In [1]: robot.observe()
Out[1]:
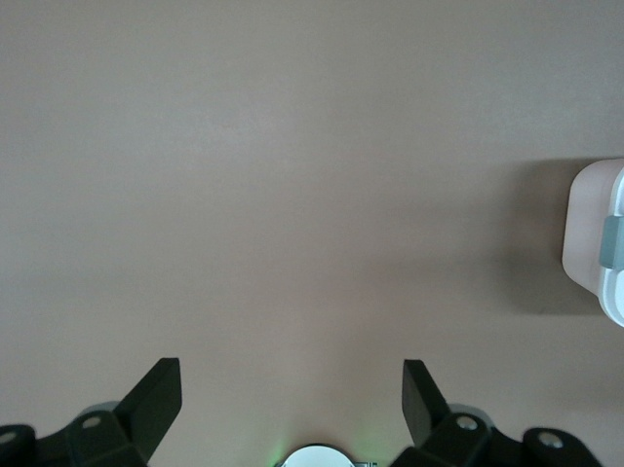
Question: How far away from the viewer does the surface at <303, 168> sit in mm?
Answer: 606 millimetres.

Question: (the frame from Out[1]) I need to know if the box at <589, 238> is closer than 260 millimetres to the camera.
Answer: Nope.

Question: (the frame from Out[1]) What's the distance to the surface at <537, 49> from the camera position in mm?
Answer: 552 millimetres.

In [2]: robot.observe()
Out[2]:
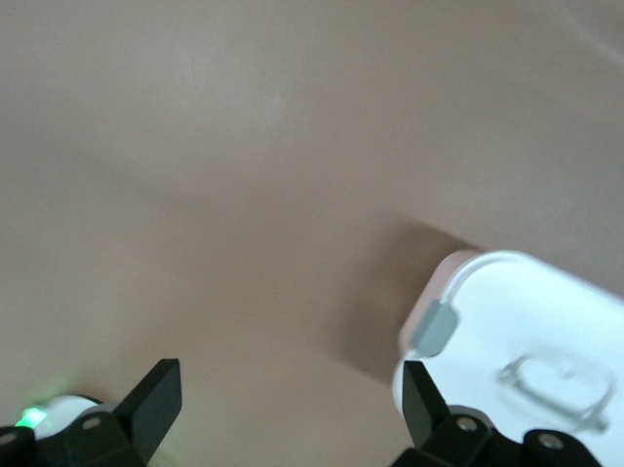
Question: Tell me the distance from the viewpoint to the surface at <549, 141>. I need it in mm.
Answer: 526 millimetres.

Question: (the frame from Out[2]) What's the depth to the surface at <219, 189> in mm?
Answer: 568 millimetres.

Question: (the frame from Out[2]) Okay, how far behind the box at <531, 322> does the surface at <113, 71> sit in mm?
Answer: 127 millimetres.

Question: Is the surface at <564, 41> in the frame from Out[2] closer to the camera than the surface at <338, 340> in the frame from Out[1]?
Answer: Yep.

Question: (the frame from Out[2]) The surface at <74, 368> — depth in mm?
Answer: 637 millimetres.

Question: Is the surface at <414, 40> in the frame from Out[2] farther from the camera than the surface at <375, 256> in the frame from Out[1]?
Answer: Nope.

